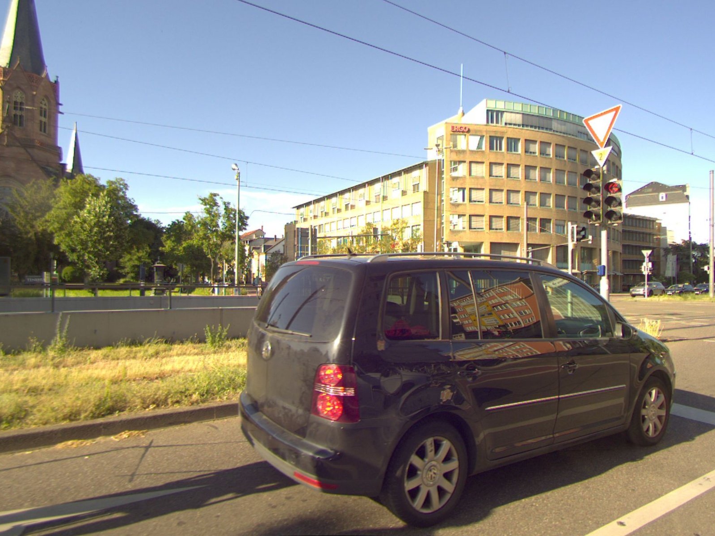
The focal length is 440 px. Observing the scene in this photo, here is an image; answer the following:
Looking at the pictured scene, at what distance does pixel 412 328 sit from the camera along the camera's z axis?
3130 millimetres

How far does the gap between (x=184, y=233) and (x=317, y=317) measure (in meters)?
65.1

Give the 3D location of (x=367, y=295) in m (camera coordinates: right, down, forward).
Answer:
(0.06, 0.16, 2.63)

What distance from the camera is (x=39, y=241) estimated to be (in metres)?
56.3

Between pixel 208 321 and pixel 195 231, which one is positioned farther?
pixel 195 231

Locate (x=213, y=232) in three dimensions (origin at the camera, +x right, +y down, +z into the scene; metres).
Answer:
(-17.85, -4.27, 53.83)

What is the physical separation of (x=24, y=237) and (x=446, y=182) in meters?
55.5

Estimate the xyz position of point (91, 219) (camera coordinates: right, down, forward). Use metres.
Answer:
(-17.55, -3.04, 28.25)

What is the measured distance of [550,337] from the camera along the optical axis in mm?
3375

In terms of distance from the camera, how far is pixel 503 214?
61587mm

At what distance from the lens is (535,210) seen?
63387mm

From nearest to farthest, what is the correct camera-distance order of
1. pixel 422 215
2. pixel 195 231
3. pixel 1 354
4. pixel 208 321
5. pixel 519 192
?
1. pixel 1 354
2. pixel 208 321
3. pixel 195 231
4. pixel 519 192
5. pixel 422 215

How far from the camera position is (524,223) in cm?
7075

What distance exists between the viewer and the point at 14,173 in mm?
71394

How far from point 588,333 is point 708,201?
47.9 m

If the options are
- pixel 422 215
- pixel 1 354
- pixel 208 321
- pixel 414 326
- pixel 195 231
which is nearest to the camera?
pixel 414 326

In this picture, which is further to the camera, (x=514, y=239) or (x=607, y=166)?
(x=514, y=239)

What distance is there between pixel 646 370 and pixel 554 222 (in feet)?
218

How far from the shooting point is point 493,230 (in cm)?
6115

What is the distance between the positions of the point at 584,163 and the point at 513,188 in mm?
56240

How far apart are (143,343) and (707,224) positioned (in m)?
48.7

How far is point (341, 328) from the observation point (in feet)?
8.27

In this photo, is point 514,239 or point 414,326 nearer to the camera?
point 414,326
